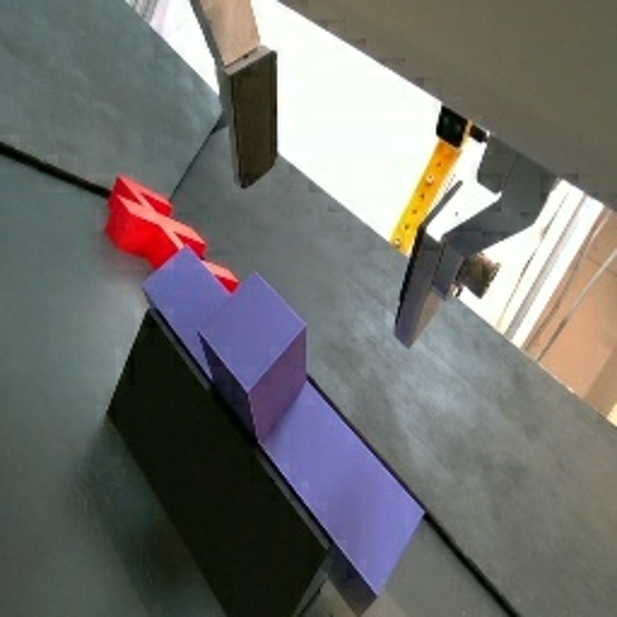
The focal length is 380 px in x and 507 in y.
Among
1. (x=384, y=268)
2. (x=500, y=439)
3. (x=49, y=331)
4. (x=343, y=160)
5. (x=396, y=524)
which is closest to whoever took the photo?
(x=396, y=524)

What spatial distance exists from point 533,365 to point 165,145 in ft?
1.661

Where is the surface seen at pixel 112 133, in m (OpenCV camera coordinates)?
(-0.225, -0.158, 0.444)

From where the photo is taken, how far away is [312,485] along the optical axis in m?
0.149

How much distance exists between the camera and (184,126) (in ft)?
1.826

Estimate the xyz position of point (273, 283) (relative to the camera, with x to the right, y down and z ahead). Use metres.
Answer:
(-0.034, -0.026, 0.461)

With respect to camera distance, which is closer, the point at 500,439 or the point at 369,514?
the point at 369,514

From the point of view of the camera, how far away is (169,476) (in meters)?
0.173

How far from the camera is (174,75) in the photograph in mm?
547

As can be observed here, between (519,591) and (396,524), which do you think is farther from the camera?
(519,591)

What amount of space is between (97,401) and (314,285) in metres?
0.297

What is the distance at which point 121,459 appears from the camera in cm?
17.8

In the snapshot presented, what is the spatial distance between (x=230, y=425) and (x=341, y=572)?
64 mm

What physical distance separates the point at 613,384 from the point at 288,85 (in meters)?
1.121

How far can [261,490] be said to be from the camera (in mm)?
150

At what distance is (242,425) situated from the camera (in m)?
0.162

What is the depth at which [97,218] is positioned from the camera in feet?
1.240

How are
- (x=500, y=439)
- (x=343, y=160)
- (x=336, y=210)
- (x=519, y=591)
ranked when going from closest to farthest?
(x=519, y=591), (x=500, y=439), (x=336, y=210), (x=343, y=160)

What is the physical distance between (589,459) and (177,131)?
0.579 metres

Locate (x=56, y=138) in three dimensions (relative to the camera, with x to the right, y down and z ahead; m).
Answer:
(-0.253, -0.134, 0.386)

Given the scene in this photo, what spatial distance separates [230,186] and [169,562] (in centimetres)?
44.7

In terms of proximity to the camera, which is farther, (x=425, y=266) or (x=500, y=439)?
(x=500, y=439)

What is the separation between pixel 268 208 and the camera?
523 mm
